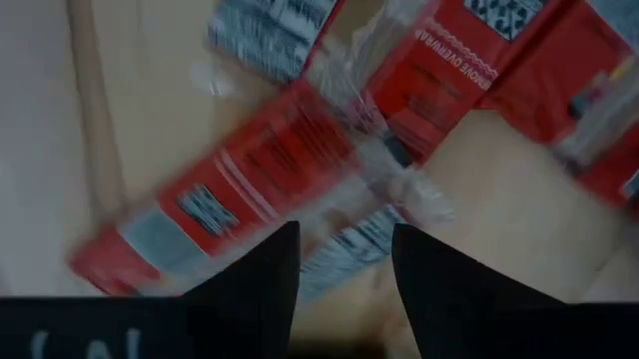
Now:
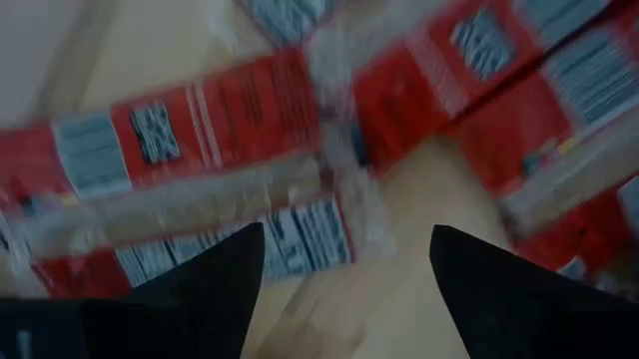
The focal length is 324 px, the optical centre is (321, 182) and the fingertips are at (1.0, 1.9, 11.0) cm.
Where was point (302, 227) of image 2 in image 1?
[367, 234]
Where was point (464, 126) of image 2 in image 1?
[500, 93]
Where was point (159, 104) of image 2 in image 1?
[200, 187]
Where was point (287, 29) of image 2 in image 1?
[281, 61]
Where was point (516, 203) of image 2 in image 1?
[572, 145]
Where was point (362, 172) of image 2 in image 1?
[408, 168]
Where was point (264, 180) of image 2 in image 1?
[320, 214]
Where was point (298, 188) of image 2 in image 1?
[353, 209]
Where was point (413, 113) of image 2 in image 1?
[443, 100]
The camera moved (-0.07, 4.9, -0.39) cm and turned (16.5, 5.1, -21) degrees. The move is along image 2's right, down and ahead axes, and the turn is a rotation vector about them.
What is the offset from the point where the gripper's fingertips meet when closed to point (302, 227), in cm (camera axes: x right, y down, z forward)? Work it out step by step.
Same point in image 1: (367, 234)
Lens distortion: small
With the camera's turn undone = (367, 234) rotated by (-16.5, -5.1, 21) degrees = (300, 344)
Shift in y = 344 − 227 = 117 px
Pixels from centre = 344 − 182 = 162 px
Depth = (focal length × move down − pixels from centre × move ahead) / shift = (324 × 4.9 − 162 × (-0.39)) / 117 = (1587.6 − (-63.18)) / 117 = 1650.78 / 117 = 14.1 cm
Right of the camera = (x − centre x) × depth / focal length = (302 − 321) × 14.1 / 324 = -0.8 cm
Down from the camera = (y − centre y) × depth / focal length = (227 − 182) × 14.1 / 324 = 2.0 cm
Offset = (right, down, depth) − fingertips = (-0.8, 2.0, 14.1) − (1.0, 1.9, 11.0) = (-1.8, 0.1, 3.1) cm
Would the fingertips close on that exact spot? no
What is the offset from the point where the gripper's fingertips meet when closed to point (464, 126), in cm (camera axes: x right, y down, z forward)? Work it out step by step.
Same point in image 1: (500, 93)
Lens distortion: small
With the camera's turn undone = (500, 93) rotated by (-16.5, -5.1, 21) degrees = (465, 249)
Shift in y = 249 − 126 = 123 px
Pixels from centre = 249 − 182 = 67 px
Depth = (focal length × move down − pixels from centre × move ahead) / shift = (324 × 4.9 − 67 × (-0.39)) / 123 = (1587.6 − (-26.13)) / 123 = 1613.73 / 123 = 13.1 cm
Right of the camera = (x − centre x) × depth / focal length = (464 − 321) × 13.1 / 324 = 5.8 cm
Down from the camera = (y − centre y) × depth / focal length = (126 − 182) × 13.1 / 324 = -2.3 cm
Offset = (right, down, depth) − fingertips = (5.8, -2.3, 13.1) − (1.0, 1.9, 11.0) = (4.8, -4.2, 2.1) cm
Would the fingertips close on that exact spot? no
